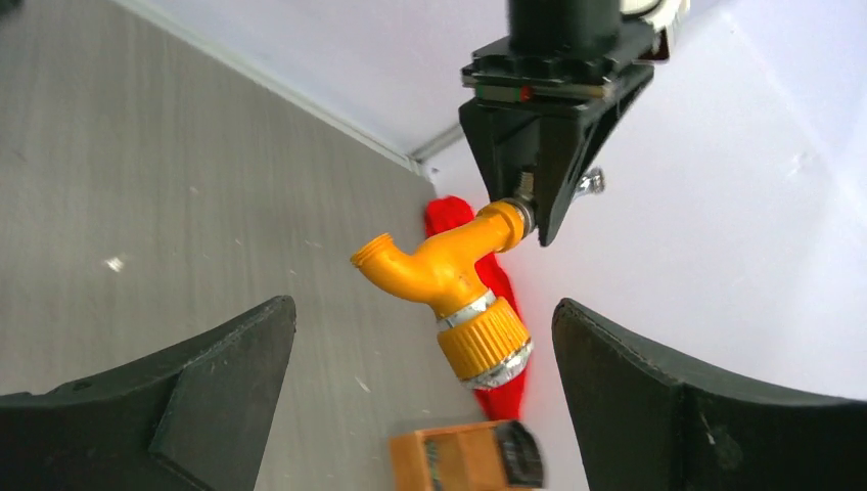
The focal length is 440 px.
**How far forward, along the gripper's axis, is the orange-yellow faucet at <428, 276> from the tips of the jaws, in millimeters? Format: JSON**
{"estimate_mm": 32}

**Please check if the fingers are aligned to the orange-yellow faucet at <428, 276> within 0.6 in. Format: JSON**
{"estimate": false}

